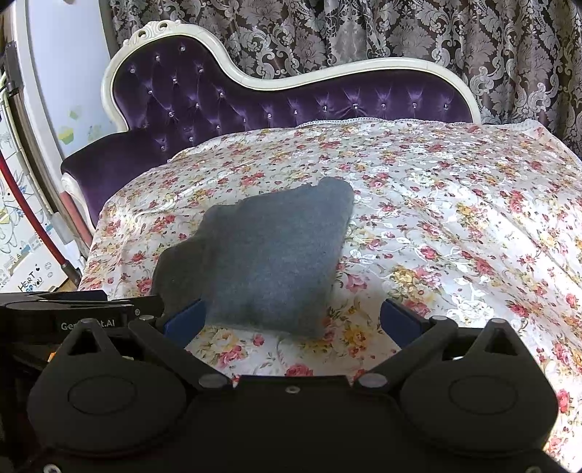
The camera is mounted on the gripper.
**Between the surface at [519, 179] and the purple tufted chaise @ [218, 106], what's the distance, in mm?**
870 millimeters

**Estimate the distance from the camera to the purple tufted chaise @ [218, 106]. (Unit: mm)**
807 millimeters

**How far away from the viewer does the surface at [147, 239] sit, in mm?**
401 millimeters

